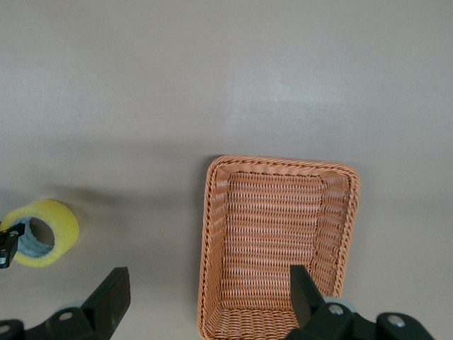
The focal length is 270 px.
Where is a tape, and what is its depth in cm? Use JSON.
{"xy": [61, 222], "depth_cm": 45.8}
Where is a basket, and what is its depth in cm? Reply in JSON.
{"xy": [283, 164], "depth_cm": 42.5}
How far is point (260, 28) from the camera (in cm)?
44.5
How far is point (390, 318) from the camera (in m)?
0.097
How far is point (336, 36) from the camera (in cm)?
44.8
